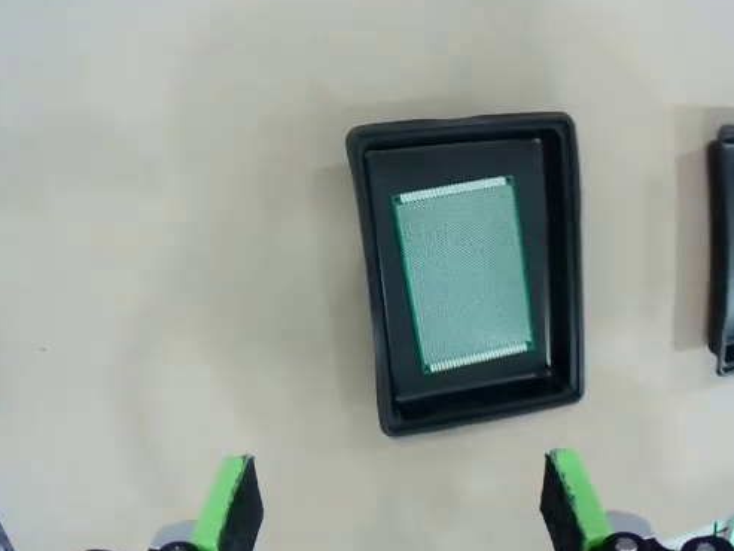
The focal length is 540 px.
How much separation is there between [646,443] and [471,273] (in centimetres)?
21.9

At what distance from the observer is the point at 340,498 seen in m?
0.370

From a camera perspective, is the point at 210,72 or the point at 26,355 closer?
the point at 210,72

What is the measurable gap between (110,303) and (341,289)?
154mm

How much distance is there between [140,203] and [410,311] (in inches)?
7.36

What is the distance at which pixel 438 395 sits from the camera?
1.161 ft

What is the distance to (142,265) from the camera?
32.5 centimetres

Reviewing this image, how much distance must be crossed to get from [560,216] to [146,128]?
0.874 feet

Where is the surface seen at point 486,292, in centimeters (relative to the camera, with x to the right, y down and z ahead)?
(7.8, 1.1, 34.6)

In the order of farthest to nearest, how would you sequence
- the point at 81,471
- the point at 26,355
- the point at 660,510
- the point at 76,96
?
the point at 660,510 > the point at 81,471 > the point at 26,355 > the point at 76,96

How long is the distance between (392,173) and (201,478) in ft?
0.827

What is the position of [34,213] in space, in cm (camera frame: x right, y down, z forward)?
(-22.3, -4.3, 31.1)

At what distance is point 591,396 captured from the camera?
0.371 meters

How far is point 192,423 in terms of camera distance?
349mm

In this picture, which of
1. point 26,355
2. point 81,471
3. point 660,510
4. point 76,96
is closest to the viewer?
point 76,96

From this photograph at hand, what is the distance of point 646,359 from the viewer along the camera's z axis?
370 millimetres

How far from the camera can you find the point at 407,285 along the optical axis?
1.117 feet

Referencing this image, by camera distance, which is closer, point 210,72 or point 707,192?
point 210,72

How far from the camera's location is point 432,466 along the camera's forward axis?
1.217 feet

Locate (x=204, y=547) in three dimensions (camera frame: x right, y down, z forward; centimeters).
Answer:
(-3.6, 5.8, 10.1)

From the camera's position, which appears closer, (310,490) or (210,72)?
(210,72)

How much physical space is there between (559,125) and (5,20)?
0.379 m

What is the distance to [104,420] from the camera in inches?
13.52
